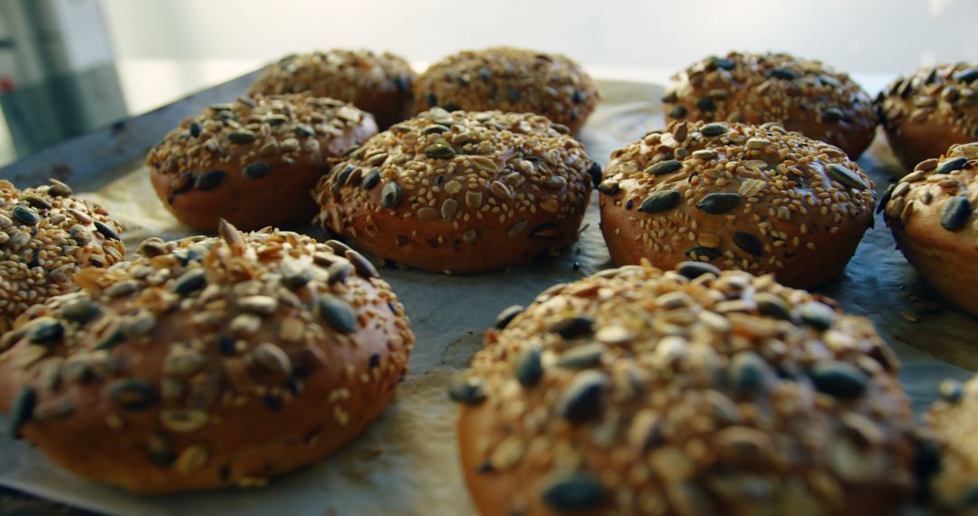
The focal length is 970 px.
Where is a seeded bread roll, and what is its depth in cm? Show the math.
Pixel: (461, 191)
Opposite edges: (318, 200), (599, 173)
Span in pixels = sqrt((599 - 318)**2 + (200 - 173)**2) = 282 px
Real span ~ 9.5 cm
Distance = focal length * real span / span in pixels = 970 * 9.5 / 282 = 32.7 cm
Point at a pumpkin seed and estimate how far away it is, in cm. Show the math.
Pixel: (838, 379)
Opposite edges: (809, 372), (866, 385)
Span in pixels = sqrt((866 - 809)**2 + (385 - 372)**2) = 58 px
Real span ~ 1.2 cm
Distance = focal length * real span / span in pixels = 970 * 1.2 / 58 = 20.1 cm
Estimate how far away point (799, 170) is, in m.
0.301
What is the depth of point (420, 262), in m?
0.331
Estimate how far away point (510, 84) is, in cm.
42.2
